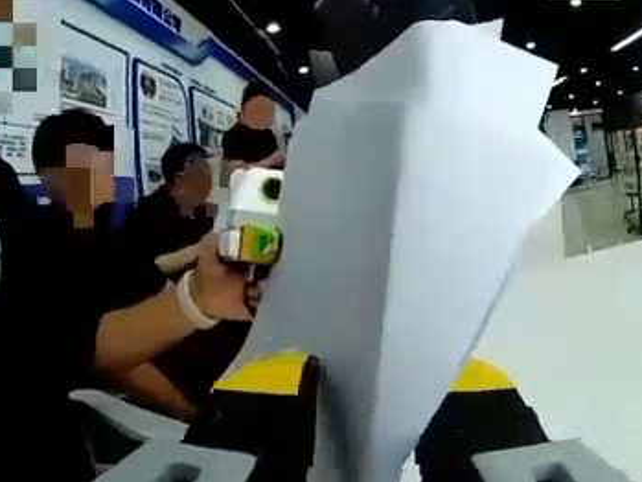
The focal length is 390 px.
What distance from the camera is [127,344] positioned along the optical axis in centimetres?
47.0

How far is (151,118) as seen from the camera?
2.186m

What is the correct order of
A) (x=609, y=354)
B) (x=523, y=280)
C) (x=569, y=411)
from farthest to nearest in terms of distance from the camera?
1. (x=523, y=280)
2. (x=609, y=354)
3. (x=569, y=411)

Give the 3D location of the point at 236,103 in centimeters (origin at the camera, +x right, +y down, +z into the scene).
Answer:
(-87.9, -135.3, 366.9)

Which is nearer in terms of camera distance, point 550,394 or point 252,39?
point 550,394

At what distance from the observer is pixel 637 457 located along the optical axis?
16.8cm

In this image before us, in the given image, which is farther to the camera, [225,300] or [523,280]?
[523,280]

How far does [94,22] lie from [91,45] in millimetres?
148

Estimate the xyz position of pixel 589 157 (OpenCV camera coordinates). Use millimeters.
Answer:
(3413, -962, 3989)

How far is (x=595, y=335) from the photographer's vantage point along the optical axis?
359mm

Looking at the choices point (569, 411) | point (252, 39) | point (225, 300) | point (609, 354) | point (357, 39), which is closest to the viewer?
point (569, 411)

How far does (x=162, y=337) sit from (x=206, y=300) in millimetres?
99

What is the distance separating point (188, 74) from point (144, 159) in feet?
3.312

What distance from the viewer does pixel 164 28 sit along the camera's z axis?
2.306m

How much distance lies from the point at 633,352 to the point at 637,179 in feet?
13.606

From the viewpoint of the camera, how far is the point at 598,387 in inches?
10.59

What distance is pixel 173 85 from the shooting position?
8.126 ft

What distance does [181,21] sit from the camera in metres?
2.542

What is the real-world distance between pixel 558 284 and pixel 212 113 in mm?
3090

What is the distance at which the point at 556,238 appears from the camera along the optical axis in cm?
190.9

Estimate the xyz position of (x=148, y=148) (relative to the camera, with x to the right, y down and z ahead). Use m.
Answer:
(-1.063, -0.524, 2.140)

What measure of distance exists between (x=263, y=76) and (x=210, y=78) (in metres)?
1.523

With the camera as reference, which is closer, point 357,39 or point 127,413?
point 127,413
